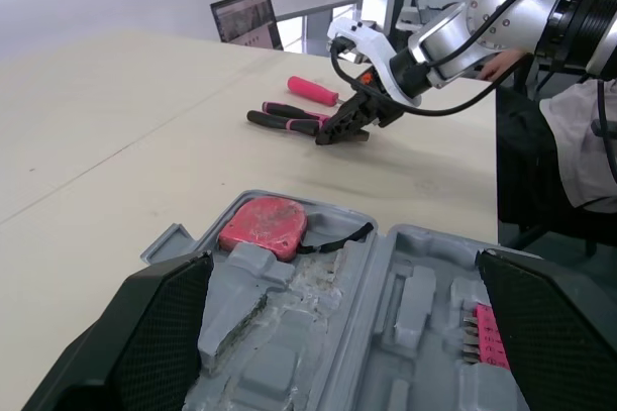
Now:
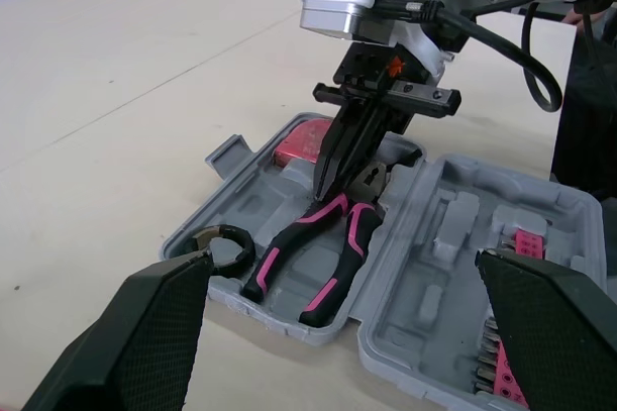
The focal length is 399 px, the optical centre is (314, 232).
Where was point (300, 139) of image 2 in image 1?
[246, 221]
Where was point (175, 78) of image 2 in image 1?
[109, 157]
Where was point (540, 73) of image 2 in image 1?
moved
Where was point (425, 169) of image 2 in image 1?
[378, 243]
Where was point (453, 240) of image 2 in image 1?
[414, 325]
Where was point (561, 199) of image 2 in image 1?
hidden
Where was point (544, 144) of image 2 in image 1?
[489, 204]
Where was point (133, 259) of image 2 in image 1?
hidden
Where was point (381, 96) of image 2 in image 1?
moved
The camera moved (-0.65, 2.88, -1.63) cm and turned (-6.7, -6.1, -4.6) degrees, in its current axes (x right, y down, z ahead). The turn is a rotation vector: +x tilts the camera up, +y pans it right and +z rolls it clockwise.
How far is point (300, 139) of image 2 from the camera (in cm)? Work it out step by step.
Match in image 1: (246, 221)
Lens distortion: small
Corrected for the turn = (246, 221) rotated by (6.7, 6.1, 4.6) degrees = (292, 171)
Shift in y = 171 - 139 = 32 px
Pixels from centre = 171 - 232 = -61 px
Depth = (focal length * move down - pixels from centre * move ahead) / shift = (399 * 2.88 - (-61) * (-1.63)) / 32 = (1149.12 - 99.43) / 32 = 1049.69 / 32 = 32.8 cm
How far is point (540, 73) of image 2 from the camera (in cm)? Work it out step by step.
Match in image 1: it moved, so can't triangulate
Estimated depth ~ 21.0 cm
